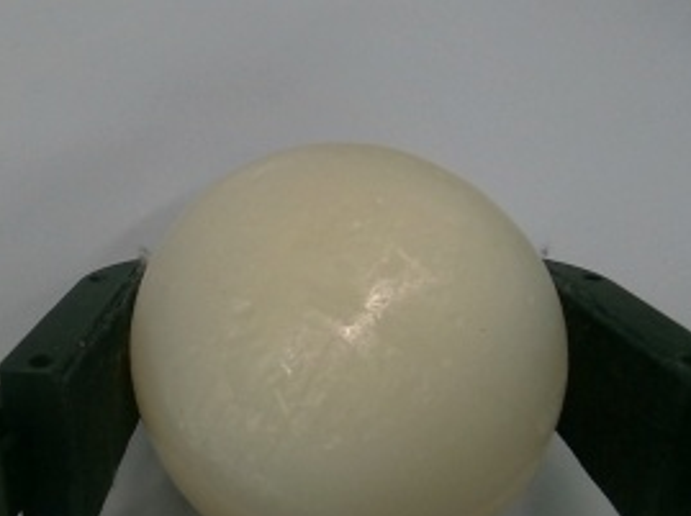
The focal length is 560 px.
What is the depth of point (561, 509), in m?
0.100
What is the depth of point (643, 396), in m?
0.070
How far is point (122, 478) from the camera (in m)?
0.100
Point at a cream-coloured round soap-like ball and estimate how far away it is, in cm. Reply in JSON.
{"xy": [348, 335], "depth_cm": 7.0}
